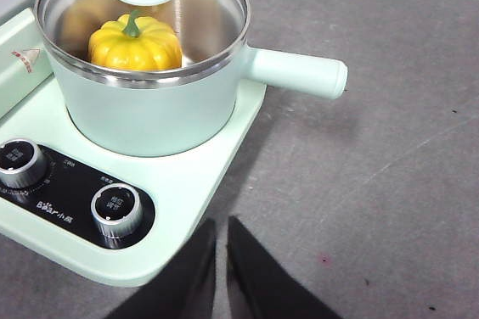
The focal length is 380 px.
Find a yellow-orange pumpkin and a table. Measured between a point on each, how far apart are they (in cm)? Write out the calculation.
Yellow-orange pumpkin: at (134, 44), depth ~ 32.1 cm
Table: at (383, 174), depth ~ 39.0 cm
Difference in the image plane ~ 26.4 cm
Depth difference = 39.0 - 32.1 = 6.9 cm
Distance = sqrt(difference in the image plane**2 + depth difference**2) = sqrt(26.4**2 + 6.9**2) = 27.3 cm
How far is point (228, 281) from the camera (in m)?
0.115
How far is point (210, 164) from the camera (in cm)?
31.5
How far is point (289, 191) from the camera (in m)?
0.369
